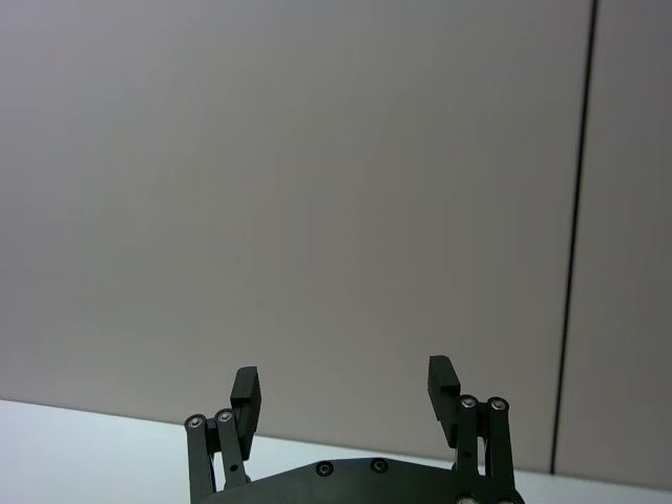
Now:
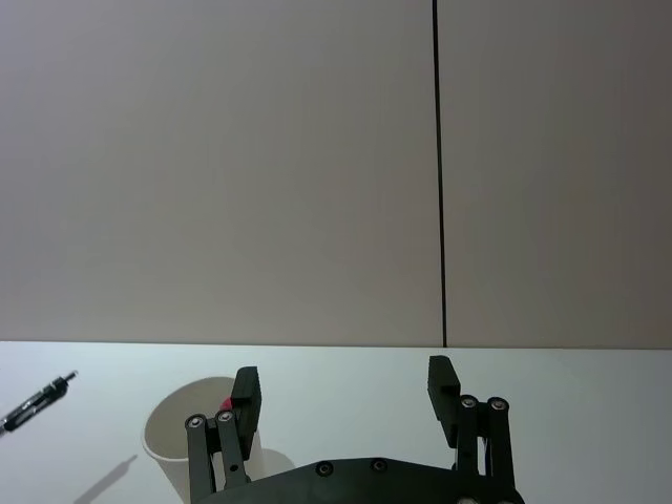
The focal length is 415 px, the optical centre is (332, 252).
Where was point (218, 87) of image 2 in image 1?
[310, 143]
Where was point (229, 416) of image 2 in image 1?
on the gripper
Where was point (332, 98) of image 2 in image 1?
[458, 167]
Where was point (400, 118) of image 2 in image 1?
[550, 199]
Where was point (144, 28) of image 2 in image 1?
[229, 68]
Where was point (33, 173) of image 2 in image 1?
[80, 223]
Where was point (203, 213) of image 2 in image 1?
[269, 289]
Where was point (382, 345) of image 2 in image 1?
hidden
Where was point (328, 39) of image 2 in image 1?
[464, 93]
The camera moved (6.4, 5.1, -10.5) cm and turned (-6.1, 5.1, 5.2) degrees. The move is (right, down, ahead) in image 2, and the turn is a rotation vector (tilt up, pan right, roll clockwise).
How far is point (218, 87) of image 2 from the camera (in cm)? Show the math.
Same point in image 1: (310, 143)
Lens distortion: small
With the camera's turn undone = (310, 143) rotated by (6.1, -5.1, -5.2) degrees = (259, 97)
Disparity in x = 259 − 218 = 41 px
Pixels from centre = 259 − 332 = -73 px
Depth = (focal length × move right − pixels from centre × move ahead) / disparity = (415 × 6.4 − (-73) × (-10.5)) / 41 = (2656 − 766.5) / 41 = 1889.5 / 41 = 46.1 cm
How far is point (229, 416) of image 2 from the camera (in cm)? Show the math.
Same point in image 1: it moves with the camera, so can't triangulate
Estimated depth ≈ 14.0 cm
